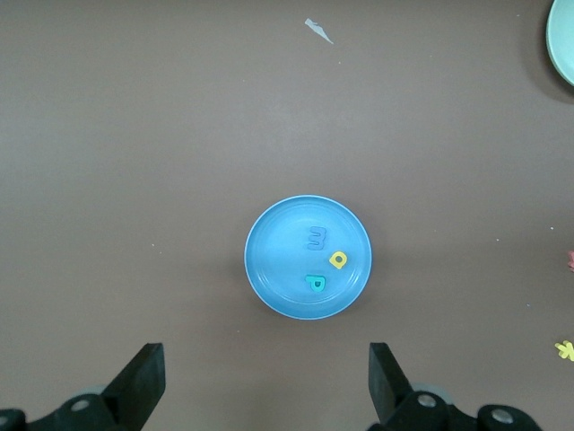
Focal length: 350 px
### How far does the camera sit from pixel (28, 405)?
62.0cm or so.

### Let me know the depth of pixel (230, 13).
About 53.0cm from the camera.

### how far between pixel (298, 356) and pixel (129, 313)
Roughly 29.7cm in a straight line.

